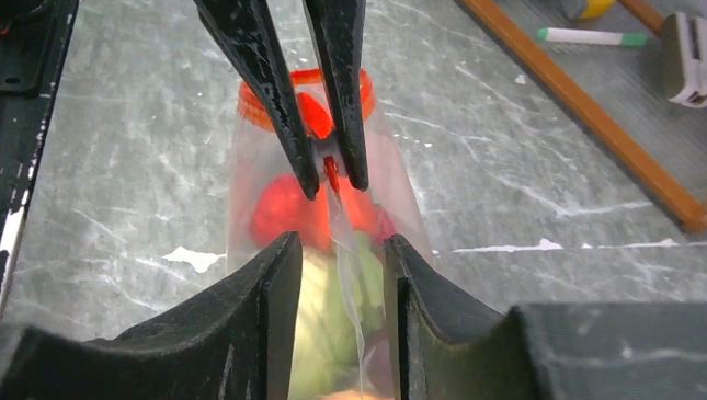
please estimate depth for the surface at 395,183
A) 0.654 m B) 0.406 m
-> B) 0.406 m
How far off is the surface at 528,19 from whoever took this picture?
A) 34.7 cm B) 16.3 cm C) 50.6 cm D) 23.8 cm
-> C) 50.6 cm
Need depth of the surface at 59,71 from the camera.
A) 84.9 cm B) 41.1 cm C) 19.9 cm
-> B) 41.1 cm
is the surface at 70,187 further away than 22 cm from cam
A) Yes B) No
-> A) Yes
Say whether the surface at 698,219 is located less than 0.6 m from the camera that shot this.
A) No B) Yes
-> B) Yes
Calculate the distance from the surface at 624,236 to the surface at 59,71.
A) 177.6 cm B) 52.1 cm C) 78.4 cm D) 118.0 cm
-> B) 52.1 cm
